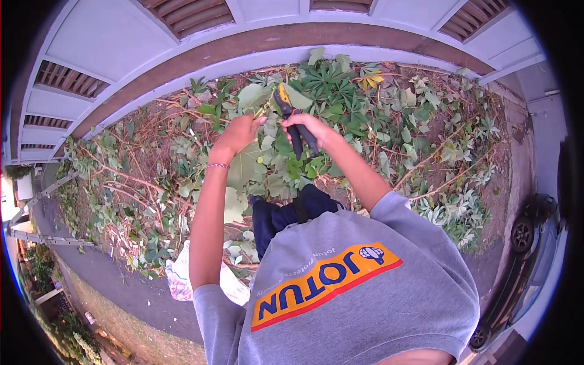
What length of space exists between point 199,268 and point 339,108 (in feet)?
4.088

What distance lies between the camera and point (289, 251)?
1.074 feet

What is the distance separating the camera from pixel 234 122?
36.5 centimetres

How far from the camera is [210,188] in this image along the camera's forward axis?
317 mm

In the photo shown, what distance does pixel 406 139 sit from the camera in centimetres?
116.3

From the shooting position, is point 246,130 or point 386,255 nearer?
point 386,255

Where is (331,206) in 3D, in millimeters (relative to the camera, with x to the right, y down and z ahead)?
(115, 59, 472)

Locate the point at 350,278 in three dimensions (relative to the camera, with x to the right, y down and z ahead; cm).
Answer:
(8.1, 12.0, 20.6)

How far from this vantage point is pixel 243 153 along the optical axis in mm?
424

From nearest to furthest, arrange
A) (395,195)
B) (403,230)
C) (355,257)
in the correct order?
(355,257)
(403,230)
(395,195)

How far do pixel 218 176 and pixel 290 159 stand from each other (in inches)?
40.25

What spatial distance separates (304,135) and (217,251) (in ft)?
1.009

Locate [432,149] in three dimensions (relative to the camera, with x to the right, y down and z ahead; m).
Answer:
(1.311, -0.313, 1.299)

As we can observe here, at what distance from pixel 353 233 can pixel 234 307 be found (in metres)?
0.238

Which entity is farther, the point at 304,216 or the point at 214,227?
the point at 304,216

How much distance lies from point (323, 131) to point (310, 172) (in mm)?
965

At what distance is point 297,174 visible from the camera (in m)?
1.296

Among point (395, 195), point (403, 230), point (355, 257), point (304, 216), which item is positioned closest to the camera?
point (355, 257)

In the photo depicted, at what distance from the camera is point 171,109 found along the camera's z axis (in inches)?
53.04

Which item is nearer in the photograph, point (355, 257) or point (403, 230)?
point (355, 257)

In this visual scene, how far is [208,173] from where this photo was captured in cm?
32.6

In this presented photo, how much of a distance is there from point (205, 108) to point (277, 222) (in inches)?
45.88

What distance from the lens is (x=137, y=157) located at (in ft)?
4.583
